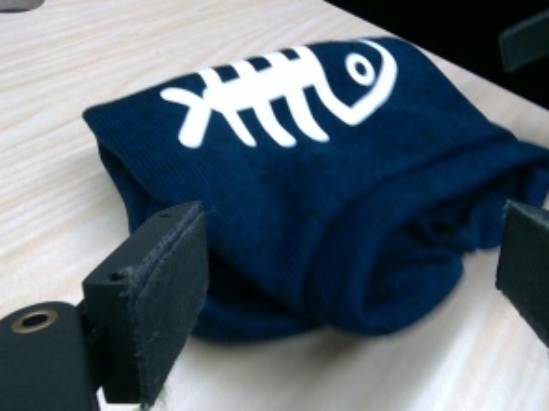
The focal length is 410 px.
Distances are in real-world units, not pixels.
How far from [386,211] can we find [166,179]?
0.288 feet

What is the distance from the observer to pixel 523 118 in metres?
0.317

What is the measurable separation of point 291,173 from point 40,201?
12.4cm

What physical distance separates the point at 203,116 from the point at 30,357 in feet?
0.487

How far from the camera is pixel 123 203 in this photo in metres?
0.213

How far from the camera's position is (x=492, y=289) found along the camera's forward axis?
0.199 m

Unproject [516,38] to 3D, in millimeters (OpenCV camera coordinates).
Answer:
(147, -102, 230)

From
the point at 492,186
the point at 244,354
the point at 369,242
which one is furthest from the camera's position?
the point at 492,186

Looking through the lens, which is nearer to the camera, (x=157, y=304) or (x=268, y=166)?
(x=157, y=304)

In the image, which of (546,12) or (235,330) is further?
(546,12)

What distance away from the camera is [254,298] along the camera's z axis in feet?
0.513

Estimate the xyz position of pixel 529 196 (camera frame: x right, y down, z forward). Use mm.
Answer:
(129, -5, 192)

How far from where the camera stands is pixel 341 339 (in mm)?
175

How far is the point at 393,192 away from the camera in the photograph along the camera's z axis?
6.36 inches

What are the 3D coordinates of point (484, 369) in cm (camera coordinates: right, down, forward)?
(9.3, 7.3, 17.1)

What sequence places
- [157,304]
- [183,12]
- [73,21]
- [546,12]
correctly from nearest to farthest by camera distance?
[157,304] < [546,12] < [73,21] < [183,12]

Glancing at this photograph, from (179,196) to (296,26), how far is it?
0.271 meters

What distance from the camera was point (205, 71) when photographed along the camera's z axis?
0.209m

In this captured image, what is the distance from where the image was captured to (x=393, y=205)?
0.503 feet

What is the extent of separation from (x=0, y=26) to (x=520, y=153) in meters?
0.358

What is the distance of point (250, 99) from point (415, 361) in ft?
0.486

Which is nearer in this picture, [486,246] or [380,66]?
[486,246]

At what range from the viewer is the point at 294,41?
0.353 m
